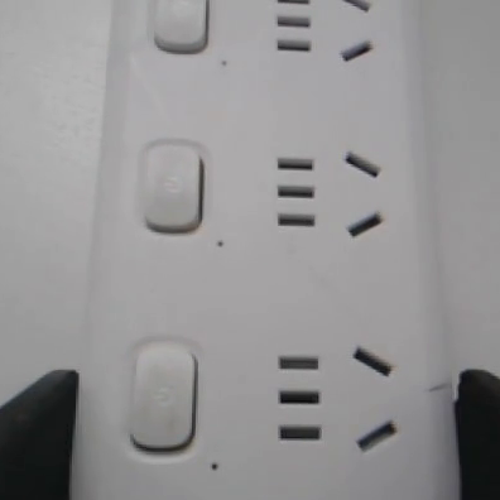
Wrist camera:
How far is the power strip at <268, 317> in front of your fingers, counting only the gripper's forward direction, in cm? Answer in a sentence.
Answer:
The fingertips would draw even with the power strip at <268, 317> after a forward move of 0.7 centimetres.
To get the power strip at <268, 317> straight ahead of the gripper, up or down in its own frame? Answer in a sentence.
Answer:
For pointing at the power strip at <268, 317>, the required vertical shift in the tool frame is up.
